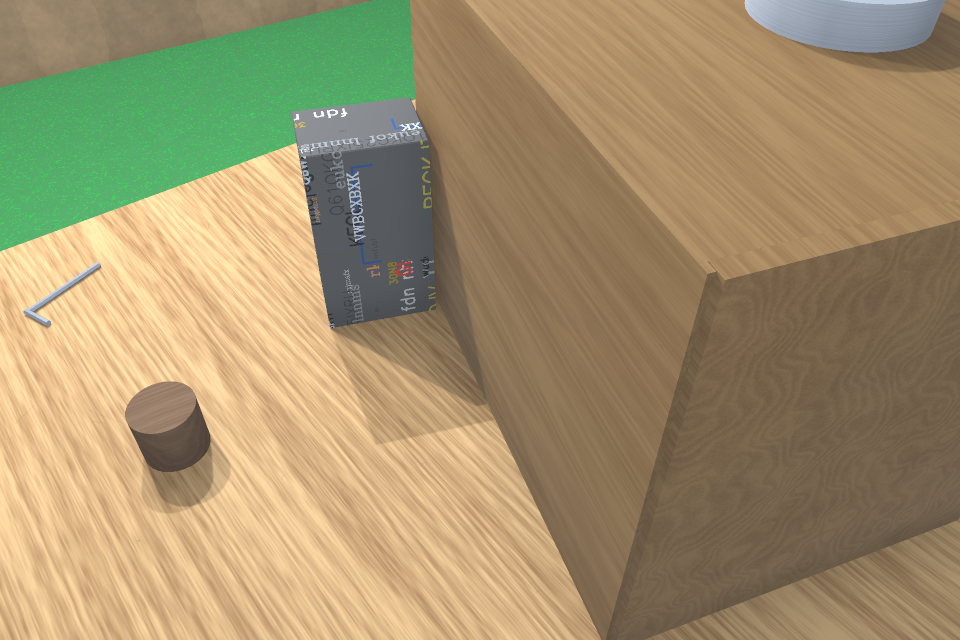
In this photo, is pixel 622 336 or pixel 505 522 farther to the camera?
pixel 505 522

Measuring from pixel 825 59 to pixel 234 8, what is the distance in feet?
10.427

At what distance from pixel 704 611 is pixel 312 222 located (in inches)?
14.99

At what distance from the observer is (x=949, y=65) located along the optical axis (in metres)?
0.378

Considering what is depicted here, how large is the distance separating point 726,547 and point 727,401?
141 mm

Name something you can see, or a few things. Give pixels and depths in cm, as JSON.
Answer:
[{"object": "cylinder", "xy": [168, 426], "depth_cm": 52.7}]

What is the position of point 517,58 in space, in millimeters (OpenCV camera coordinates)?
(18, -128, 379)

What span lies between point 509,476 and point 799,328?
29.7 centimetres

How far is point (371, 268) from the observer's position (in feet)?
2.059

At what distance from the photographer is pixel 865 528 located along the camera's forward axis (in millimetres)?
475

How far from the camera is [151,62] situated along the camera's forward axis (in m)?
2.974

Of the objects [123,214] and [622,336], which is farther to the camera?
[123,214]

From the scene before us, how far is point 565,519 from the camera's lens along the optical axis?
48.0 centimetres

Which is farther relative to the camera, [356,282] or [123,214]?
[123,214]

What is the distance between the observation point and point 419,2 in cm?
51.8

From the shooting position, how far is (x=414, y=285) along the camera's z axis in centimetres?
65.2

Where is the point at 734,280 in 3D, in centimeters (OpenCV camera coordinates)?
(8.6, -1.3, 26.2)

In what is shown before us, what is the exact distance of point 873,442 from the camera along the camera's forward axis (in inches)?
15.46
